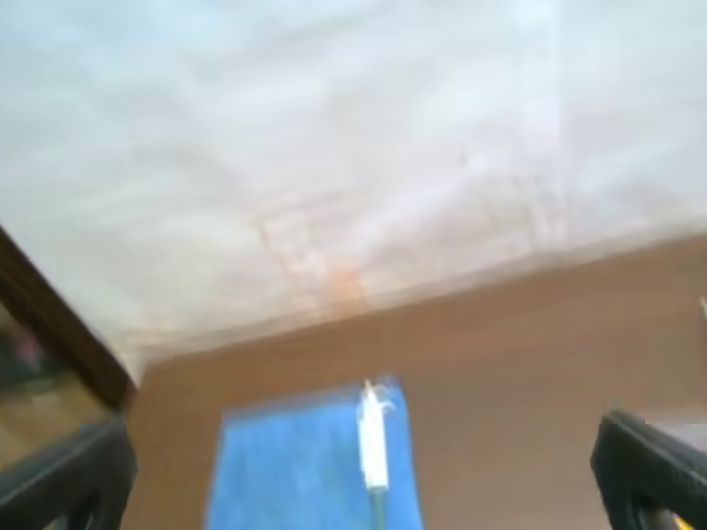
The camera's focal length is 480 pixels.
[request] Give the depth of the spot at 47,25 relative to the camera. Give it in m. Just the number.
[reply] 0.585
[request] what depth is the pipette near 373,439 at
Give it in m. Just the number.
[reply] 0.659
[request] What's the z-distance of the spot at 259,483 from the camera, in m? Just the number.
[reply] 0.668
